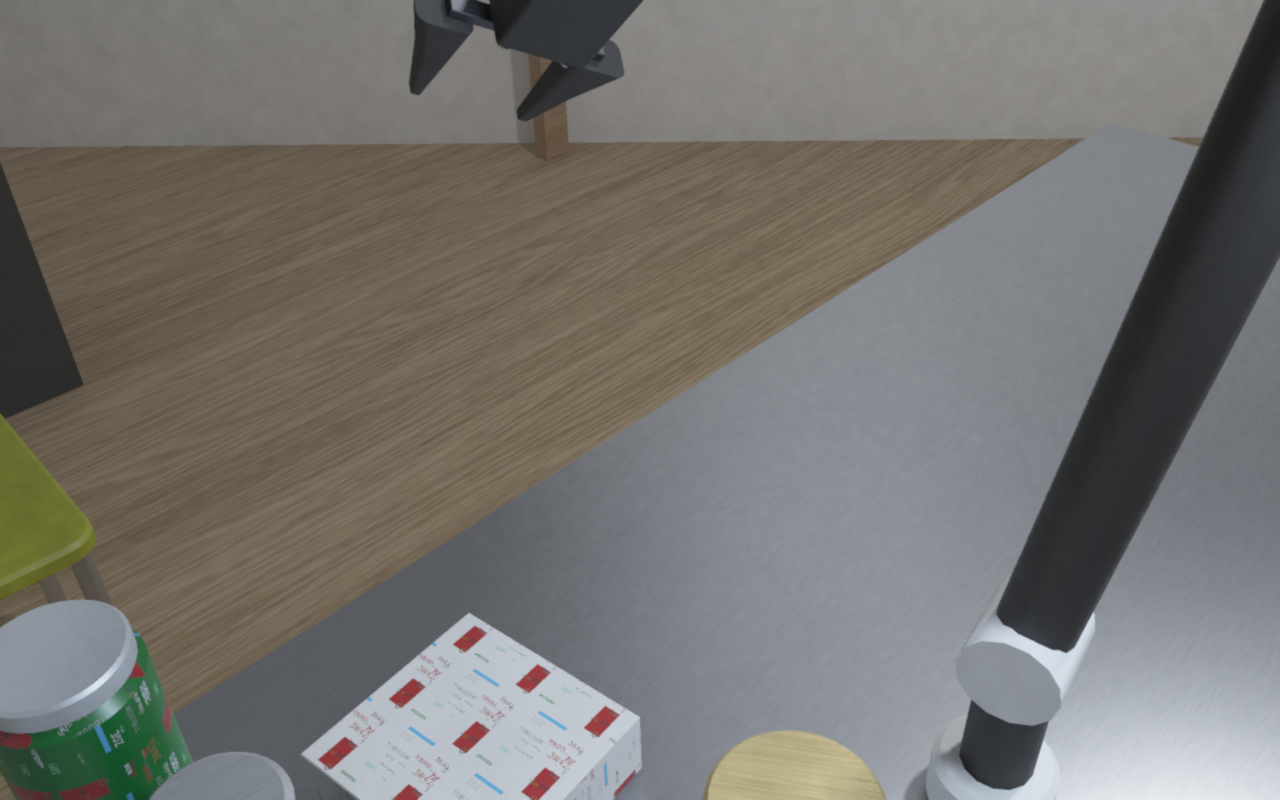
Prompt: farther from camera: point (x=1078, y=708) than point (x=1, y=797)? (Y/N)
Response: N

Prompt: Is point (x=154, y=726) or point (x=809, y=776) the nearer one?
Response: I'd say point (x=809, y=776).

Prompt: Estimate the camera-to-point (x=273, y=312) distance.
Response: About 108.8 inches.

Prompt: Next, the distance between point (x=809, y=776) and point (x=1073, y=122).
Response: 134.3 inches

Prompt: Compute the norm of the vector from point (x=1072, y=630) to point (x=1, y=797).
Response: Just about 65.6 inches.

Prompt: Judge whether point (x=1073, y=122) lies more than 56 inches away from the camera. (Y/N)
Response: Y

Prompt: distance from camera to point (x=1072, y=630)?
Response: Its depth is about 21.3 inches.

